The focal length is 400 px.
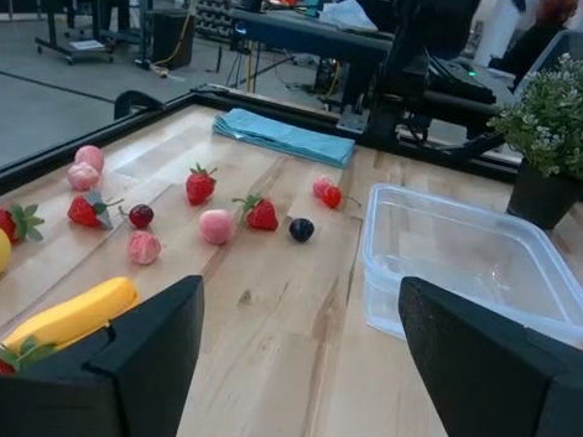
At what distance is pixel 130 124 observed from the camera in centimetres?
59.9

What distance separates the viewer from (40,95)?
8.849 feet

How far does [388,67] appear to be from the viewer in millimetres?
675

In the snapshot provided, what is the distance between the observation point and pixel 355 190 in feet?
1.875

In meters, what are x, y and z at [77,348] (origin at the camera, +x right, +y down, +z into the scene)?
(-0.035, 0.021, 0.063)

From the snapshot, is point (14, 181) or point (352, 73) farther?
point (352, 73)

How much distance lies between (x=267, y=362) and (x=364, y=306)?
0.351ft

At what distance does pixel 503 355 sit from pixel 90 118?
2862 millimetres

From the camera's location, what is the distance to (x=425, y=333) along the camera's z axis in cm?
9.5

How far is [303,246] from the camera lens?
1.392ft

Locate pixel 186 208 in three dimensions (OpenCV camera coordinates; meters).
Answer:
(-0.120, -0.011, 0.450)

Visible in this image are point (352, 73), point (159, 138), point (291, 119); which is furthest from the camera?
point (352, 73)

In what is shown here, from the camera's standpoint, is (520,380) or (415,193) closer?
(520,380)

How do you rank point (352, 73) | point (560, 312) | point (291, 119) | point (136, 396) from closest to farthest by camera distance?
point (136, 396)
point (560, 312)
point (291, 119)
point (352, 73)

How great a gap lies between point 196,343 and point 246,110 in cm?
73.4

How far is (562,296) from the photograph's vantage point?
1.150 ft

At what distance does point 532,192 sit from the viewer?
1.814 feet

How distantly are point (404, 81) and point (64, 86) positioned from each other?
3.058 m

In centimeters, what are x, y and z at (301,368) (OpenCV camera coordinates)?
(0.7, 10.7, 28.7)

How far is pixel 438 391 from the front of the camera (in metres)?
0.089

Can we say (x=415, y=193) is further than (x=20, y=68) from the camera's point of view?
No

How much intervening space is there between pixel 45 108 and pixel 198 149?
8.261ft

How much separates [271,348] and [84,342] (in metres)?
0.245
